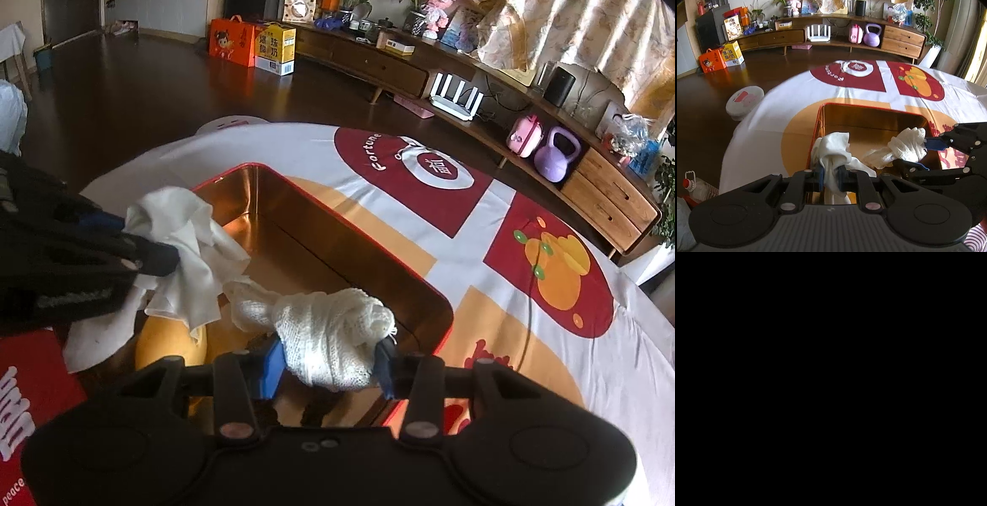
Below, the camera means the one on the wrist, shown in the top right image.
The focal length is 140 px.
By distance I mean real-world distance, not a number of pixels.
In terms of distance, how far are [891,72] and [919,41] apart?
1359 mm

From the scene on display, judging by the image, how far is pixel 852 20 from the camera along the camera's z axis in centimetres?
127.8

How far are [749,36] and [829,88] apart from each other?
64.97 inches

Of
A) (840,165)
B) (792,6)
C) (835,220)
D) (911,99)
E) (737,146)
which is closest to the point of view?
(835,220)

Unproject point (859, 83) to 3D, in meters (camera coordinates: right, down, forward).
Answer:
(0.074, -0.118, 0.356)

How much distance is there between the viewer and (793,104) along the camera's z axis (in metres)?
0.30

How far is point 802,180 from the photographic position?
3.28 inches

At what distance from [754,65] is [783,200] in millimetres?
1772

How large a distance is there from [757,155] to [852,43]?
156.3cm

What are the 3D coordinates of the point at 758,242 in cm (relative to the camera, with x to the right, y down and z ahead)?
(-2.6, 4.1, 3.6)

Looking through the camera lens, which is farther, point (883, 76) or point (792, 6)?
point (792, 6)

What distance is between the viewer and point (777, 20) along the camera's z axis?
1.16 meters

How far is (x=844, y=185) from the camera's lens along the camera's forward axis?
0.10m

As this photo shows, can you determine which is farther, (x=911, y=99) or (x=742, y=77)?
(x=742, y=77)

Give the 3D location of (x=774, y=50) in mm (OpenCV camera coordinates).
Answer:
(-728, -1022, 1589)

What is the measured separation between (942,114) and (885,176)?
345 millimetres

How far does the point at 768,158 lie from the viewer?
224 mm

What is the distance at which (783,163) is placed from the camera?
0.22 metres

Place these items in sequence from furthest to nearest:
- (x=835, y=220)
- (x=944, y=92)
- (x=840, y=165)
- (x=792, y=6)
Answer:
1. (x=792, y=6)
2. (x=944, y=92)
3. (x=840, y=165)
4. (x=835, y=220)

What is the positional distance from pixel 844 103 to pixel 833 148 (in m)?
0.20

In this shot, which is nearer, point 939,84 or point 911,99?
point 911,99

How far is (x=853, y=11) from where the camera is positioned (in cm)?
125.4

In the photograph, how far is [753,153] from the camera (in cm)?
22.8
